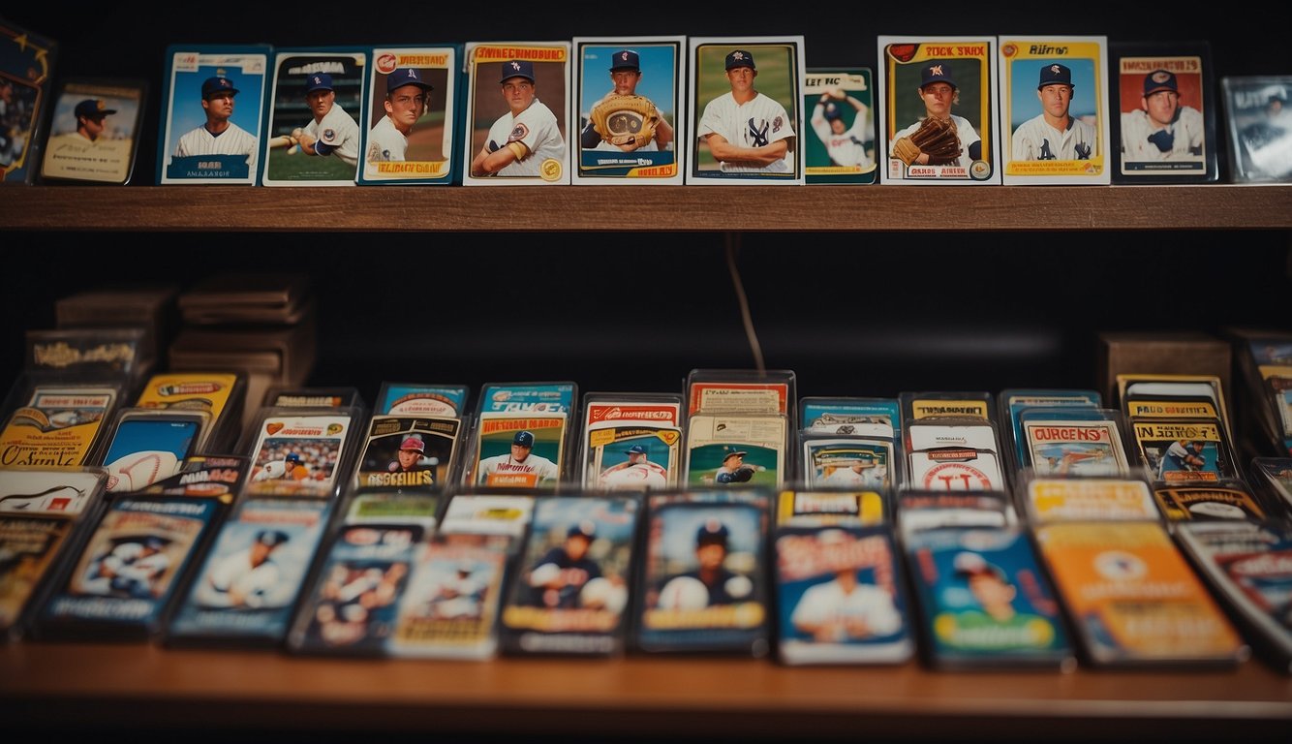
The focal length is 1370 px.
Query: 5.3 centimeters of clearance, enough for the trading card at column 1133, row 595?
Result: nope
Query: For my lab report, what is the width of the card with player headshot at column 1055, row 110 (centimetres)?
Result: 6.0
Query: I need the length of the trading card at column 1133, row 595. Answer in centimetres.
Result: 10.8
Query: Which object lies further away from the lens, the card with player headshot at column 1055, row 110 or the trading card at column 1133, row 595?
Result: card with player headshot
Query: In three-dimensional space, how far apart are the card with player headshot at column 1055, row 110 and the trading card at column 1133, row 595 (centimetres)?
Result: 28.1
